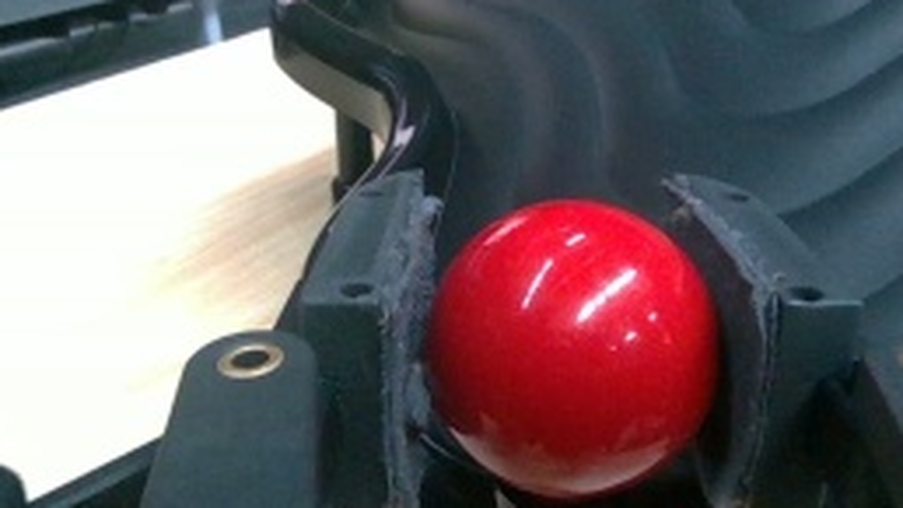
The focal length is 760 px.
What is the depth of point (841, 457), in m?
0.071
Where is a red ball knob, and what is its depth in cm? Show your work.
Position in the image: (572, 348)
Edges: (574, 201), (574, 499)
Apparent span = 499 − 201 = 298 px
Physical span ≈ 3.3 cm
Distance from the camera = focal length × physical span / apparent span = 760 × 3.3 / 298 = 8.4 cm
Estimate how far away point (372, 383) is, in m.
0.075
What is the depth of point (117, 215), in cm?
34.3
